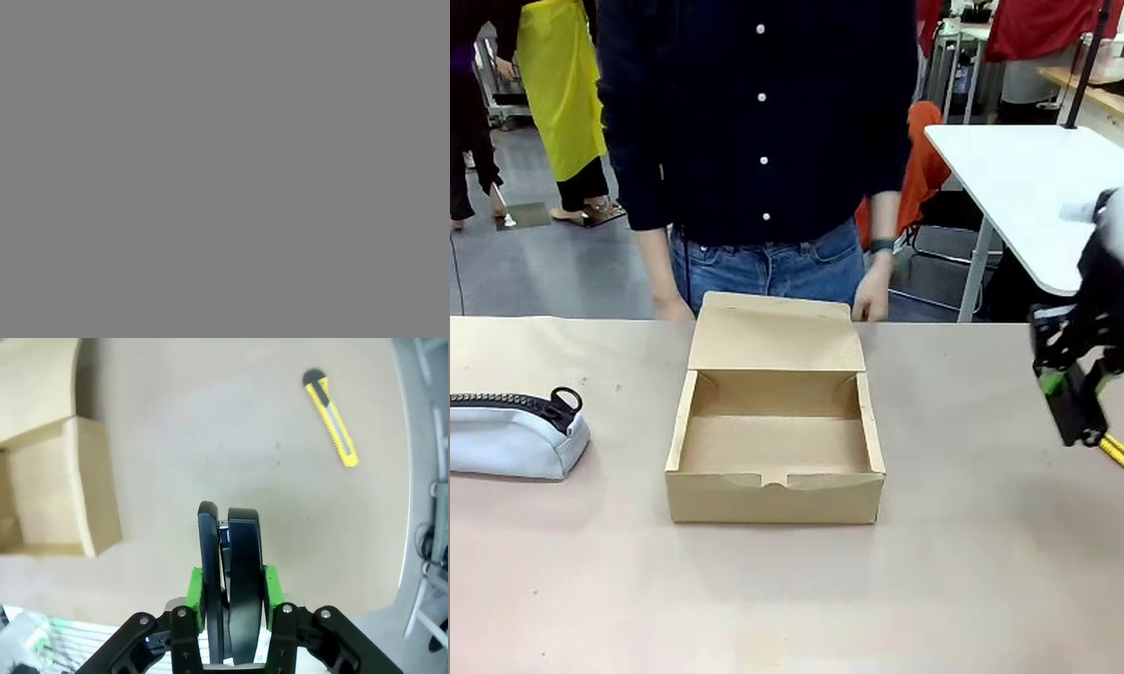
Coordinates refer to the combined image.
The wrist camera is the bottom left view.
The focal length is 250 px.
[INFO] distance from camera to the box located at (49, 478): 35.7 centimeters
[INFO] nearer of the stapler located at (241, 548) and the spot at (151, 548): the stapler located at (241, 548)
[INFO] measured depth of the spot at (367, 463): 32.7 centimeters
